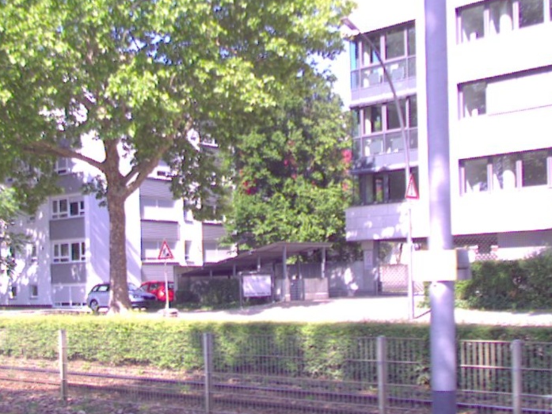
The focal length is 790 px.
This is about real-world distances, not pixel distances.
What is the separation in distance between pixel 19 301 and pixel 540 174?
35366 millimetres

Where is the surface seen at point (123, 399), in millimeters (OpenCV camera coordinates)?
(-1956, 2381, 9804)

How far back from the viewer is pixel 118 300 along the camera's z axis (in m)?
31.8

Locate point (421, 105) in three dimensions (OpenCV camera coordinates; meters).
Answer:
(1.20, -0.81, 6.74)

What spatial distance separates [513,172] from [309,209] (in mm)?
23349

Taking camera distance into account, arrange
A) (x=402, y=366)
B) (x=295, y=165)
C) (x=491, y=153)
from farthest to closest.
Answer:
(x=295, y=165) → (x=491, y=153) → (x=402, y=366)

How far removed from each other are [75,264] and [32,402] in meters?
49.2

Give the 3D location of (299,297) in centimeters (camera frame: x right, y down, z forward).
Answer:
(100, 376, 3364)

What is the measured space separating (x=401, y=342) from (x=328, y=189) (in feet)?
149

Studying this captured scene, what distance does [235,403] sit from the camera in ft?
30.4

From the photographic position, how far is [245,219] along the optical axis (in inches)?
2128

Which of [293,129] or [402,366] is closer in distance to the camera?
[402,366]

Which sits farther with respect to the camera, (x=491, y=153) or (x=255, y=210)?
(x=255, y=210)

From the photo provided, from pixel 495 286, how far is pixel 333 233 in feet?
93.5

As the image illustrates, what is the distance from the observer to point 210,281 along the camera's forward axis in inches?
1508

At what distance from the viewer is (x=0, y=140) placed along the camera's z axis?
2752cm

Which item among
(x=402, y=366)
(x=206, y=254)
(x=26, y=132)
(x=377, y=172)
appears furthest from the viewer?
(x=206, y=254)

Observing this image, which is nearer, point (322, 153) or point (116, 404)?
point (116, 404)

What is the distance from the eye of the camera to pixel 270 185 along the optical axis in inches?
2146

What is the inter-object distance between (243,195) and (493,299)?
34387mm

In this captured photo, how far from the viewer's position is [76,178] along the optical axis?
51103 millimetres

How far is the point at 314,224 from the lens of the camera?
177ft

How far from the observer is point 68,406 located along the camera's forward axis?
9.62 meters
